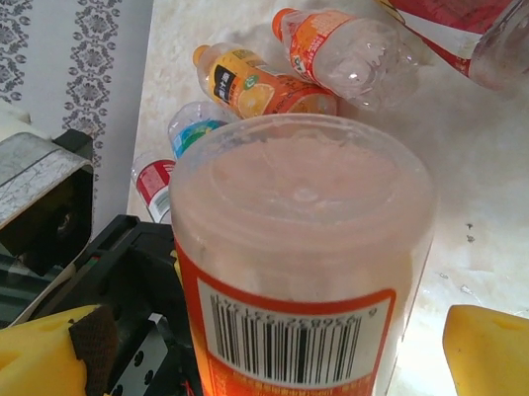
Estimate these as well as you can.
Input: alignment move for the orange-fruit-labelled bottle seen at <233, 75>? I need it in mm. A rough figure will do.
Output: left 38; up 4
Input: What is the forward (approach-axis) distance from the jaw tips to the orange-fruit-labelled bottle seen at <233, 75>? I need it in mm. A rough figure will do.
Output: 284
